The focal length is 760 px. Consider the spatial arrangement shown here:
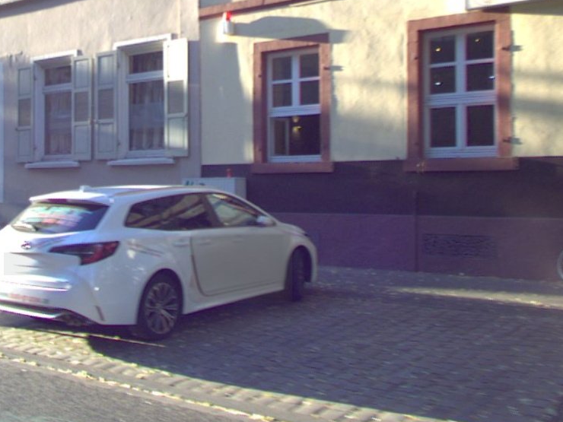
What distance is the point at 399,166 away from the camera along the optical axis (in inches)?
490

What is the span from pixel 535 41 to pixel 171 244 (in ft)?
21.7

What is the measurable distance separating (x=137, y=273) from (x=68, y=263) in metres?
0.65

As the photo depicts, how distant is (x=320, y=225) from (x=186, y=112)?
3.34 m

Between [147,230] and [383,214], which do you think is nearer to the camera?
[147,230]

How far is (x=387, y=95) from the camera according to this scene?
489 inches

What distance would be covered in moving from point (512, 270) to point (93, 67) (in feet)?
29.0

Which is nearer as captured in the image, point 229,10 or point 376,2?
point 376,2

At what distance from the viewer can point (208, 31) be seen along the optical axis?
45.9 ft

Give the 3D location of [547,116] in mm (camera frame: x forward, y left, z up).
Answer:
(11355, -3533, 1277)

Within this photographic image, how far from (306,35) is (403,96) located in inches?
78.2

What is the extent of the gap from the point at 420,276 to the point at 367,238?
124 cm

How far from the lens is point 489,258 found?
11.8 metres

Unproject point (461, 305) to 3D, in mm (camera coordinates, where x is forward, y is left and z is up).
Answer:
(9402, -1977, -1034)

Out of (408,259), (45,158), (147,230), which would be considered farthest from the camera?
(45,158)

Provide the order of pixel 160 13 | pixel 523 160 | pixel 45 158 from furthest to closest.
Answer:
pixel 45 158 > pixel 160 13 > pixel 523 160

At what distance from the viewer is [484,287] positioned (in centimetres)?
1070

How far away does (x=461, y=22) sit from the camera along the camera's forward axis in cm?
1186

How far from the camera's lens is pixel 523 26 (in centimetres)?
1144

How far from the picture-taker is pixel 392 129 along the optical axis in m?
12.4

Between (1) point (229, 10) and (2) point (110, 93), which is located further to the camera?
(2) point (110, 93)

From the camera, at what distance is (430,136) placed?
40.4ft

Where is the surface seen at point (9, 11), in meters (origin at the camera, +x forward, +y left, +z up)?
(16.74, 6.29, 4.53)
